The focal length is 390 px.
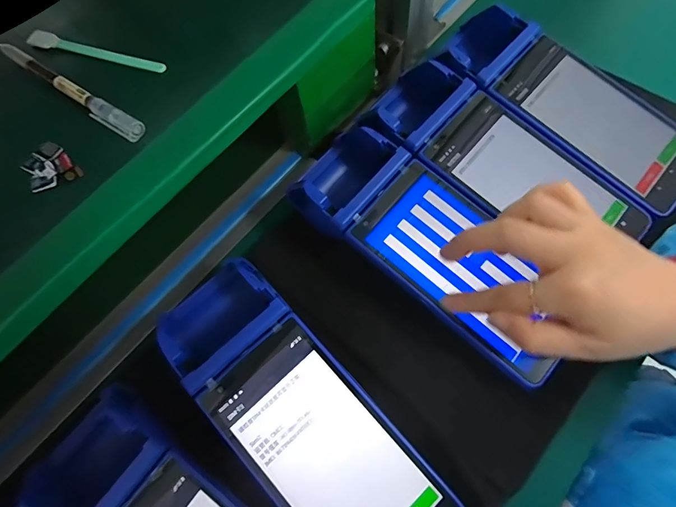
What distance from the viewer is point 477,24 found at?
1.134 feet

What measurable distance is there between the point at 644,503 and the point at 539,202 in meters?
0.169

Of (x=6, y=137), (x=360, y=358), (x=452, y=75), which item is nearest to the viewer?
(x=360, y=358)

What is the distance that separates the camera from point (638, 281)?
0.669ft

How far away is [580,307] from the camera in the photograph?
0.669 ft

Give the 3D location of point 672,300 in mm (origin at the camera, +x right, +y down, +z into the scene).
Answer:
(177, 25, 205)

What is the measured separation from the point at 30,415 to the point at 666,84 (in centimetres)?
68.9

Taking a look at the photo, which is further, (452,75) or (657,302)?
(452,75)

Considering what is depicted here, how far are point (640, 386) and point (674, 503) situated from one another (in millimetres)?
163

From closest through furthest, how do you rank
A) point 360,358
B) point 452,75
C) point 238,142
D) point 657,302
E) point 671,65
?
1. point 657,302
2. point 360,358
3. point 452,75
4. point 238,142
5. point 671,65

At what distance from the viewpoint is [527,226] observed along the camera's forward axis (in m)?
0.218

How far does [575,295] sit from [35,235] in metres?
0.581

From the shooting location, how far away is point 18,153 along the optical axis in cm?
48.2

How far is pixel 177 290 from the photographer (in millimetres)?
312

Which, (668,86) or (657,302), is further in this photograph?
(668,86)

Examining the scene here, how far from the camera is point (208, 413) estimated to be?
23.3cm

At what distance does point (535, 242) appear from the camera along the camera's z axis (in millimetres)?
215

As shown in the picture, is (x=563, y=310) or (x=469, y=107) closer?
(x=563, y=310)

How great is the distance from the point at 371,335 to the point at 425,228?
0.088 meters

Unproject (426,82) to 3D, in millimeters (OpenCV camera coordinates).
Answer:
(74, -143, 324)

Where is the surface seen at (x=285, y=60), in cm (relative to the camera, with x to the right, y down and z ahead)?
(-4.5, -16.4, 32.9)

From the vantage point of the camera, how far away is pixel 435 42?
403 mm

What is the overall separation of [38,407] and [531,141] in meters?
0.459
